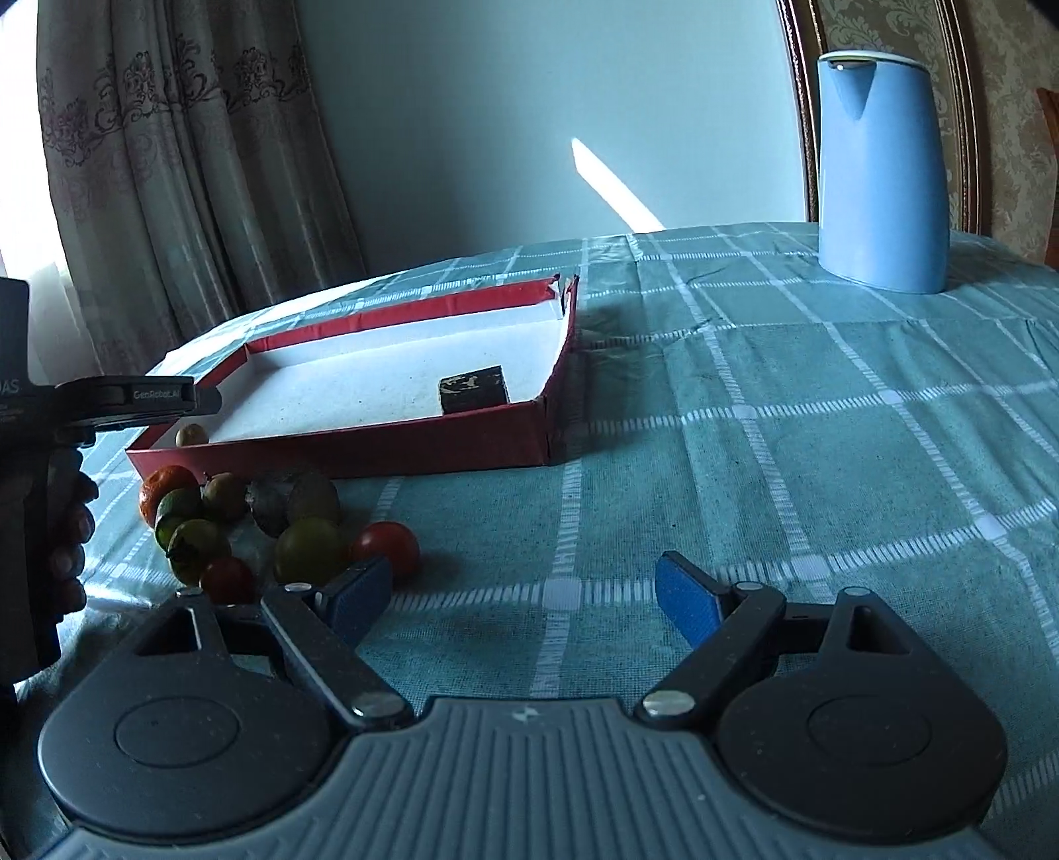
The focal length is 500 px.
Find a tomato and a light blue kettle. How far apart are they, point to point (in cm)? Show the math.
Tomato: at (395, 542), depth ≈ 18.5 cm
Light blue kettle: at (884, 192), depth ≈ 31.4 cm
Difference across the image ≈ 45.5 cm
Depth difference = 31.4 - 18.5 = 12.9 cm
Distance = sqrt(difference across the image^2 + depth difference^2) = sqrt(45.5^2 + 12.9^2) = 47.3 cm
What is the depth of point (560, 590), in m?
0.17
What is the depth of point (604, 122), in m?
0.94
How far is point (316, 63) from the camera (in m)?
1.04
